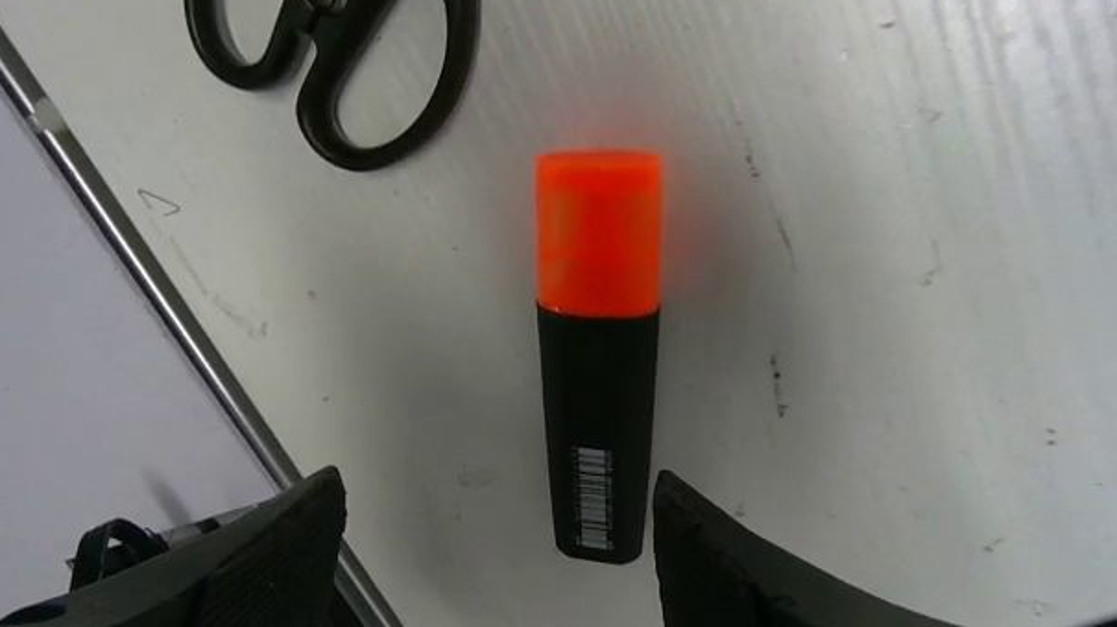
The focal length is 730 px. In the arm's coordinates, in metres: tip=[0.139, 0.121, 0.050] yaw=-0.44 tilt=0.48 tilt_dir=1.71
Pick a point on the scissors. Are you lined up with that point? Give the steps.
Scissors: at (338, 21)
Where the gripper would land: (537, 410)
Error right in the picture ≈ -0.046 m
Error up in the picture ≈ 0.084 m
Picture right, in the arm's axes = (cos(yaw), sin(yaw)) = (cos(-0.44), sin(-0.44)) = (0.905, -0.426)
Picture up, in the arm's axes = (-sin(yaw), cos(yaw)) = (0.426, 0.905)
Move = error right × picture right + error up × picture up = -0.046 × (0.905, -0.426) + 0.084 × (0.426, 0.905) = (-0.006, 0.096) m
Goal = tip + move = (0.139, 0.121) + (-0.006, 0.096) = (0.133, 0.217) m
Length of the move = √((-0.006)² + 0.096²) = 0.096 m
Lined up (within 0.02 m)? 0.096 ≥ 0.02, so no
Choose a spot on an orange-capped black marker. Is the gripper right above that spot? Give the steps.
Orange-capped black marker: at (597, 196)
Where the gripper would land: (537, 410)
Error right in the picture ≈ 0.012 m
Error up in the picture ≈ 0.053 m
Picture right, in the arm's axes = (cos(yaw), sin(yaw)) = (cos(-0.44), sin(-0.44)) = (0.905, -0.426)
Picture up, in the arm's axes = (-sin(yaw), cos(yaw)) = (0.426, 0.905)
Move = error right × picture right + error up × picture up = 0.012 × (0.905, -0.426) + 0.053 × (0.426, 0.905) = (0.033, 0.043) m
Goal = tip + move = (0.139, 0.121) + (0.033, 0.043) = (0.172, 0.164) m
Length of the move = √(0.033² + 0.043²) = 0.054 m
Lined up (within 0.02 m)? 0.054 ≥ 0.02, so no
